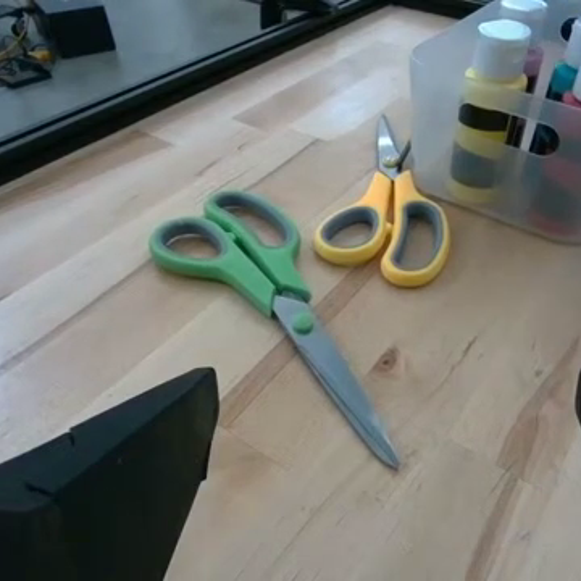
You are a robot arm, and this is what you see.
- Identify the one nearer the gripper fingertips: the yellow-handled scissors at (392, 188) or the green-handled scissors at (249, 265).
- the green-handled scissors
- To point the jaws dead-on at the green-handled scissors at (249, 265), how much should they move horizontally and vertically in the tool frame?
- left by 6.6 cm; down by 2.4 cm
